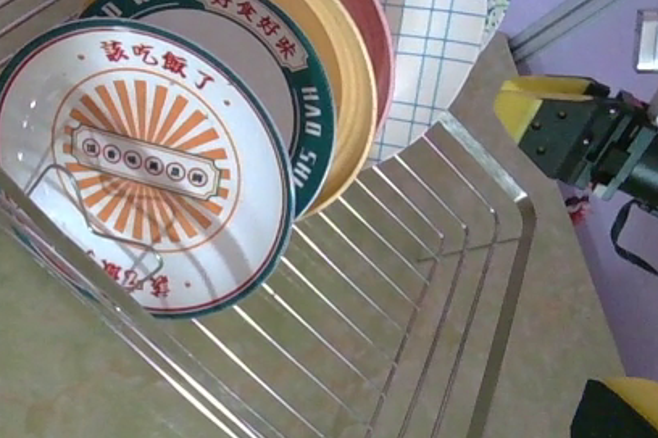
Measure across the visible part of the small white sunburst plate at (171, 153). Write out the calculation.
Real size ~ 17.5 cm
Opposite edges: (36, 40), (268, 273)
Size in the image = sqrt((268 - 36)**2 + (273 - 40)**2) = 329 px
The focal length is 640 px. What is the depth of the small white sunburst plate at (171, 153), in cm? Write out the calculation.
Distance from the camera = focal length * real size / size in the image = 640 * 17.5 / 329 = 34.0 cm
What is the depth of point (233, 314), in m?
0.463
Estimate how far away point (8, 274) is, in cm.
38.7
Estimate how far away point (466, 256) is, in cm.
63.8
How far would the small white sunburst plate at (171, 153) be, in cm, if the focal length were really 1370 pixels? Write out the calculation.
Distance from the camera = focal length * real size / size in the image = 1370 * 17.5 / 329 = 72.9 cm
